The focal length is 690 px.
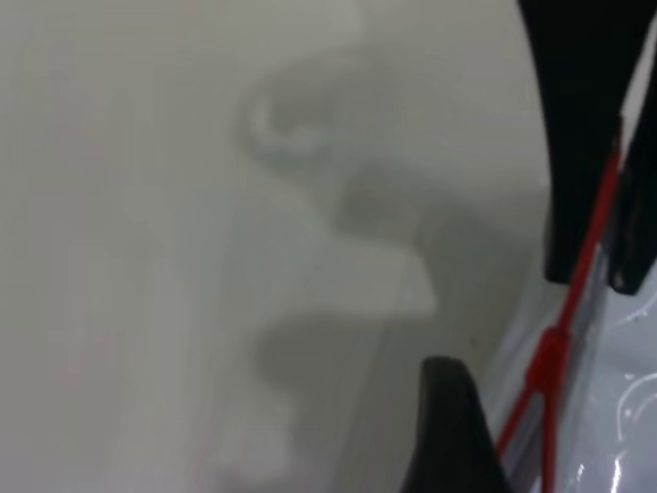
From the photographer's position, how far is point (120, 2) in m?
0.307

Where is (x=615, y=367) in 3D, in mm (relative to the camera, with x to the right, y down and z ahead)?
(104, 44, 254)

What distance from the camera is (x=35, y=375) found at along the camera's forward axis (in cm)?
27.5

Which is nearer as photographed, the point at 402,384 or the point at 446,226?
the point at 402,384

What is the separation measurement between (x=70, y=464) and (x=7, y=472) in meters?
0.025

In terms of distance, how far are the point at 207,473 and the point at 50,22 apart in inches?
8.04

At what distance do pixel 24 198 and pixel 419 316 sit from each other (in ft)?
0.559

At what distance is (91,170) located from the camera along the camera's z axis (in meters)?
0.293

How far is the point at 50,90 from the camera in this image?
0.301 m

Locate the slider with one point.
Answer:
(547, 358)

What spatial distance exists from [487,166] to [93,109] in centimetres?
16.7

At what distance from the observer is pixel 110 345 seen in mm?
276

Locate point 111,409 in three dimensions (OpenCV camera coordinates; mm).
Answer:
(-84, 63, 270)

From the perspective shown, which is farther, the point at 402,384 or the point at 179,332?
the point at 179,332

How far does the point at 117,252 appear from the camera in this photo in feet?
0.933

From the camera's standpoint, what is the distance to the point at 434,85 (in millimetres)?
289

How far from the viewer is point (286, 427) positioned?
260 mm
